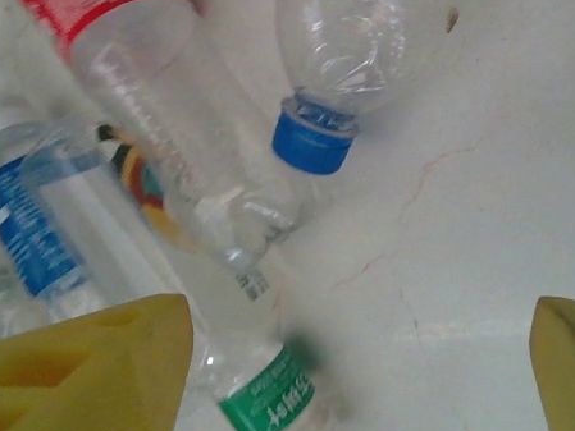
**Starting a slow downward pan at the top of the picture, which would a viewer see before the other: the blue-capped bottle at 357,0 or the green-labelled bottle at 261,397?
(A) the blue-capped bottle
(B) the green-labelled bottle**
A

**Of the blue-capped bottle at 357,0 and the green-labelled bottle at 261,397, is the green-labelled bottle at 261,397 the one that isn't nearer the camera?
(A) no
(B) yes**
B

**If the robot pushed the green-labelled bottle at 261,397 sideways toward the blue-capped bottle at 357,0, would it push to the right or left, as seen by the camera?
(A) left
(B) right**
B

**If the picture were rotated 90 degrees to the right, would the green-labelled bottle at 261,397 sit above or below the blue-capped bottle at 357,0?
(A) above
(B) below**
A

